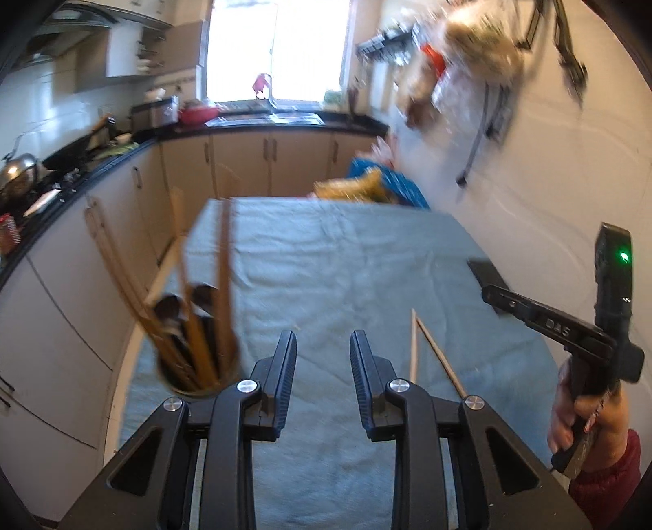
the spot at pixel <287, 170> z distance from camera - 1.445 m
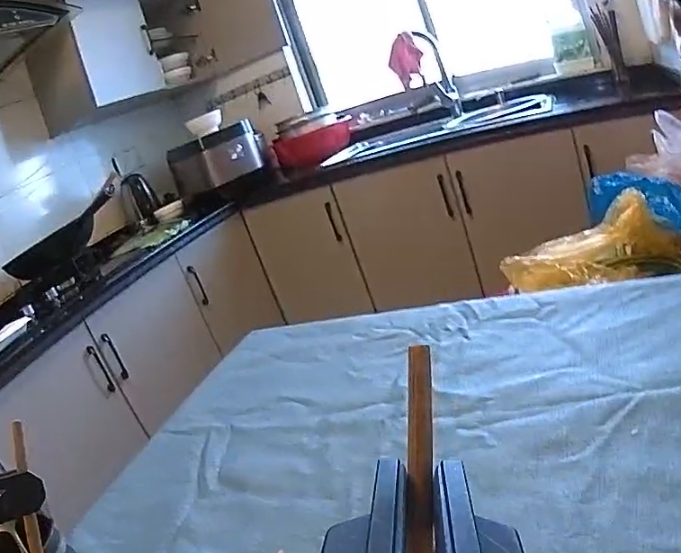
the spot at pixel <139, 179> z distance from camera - 1.961 m
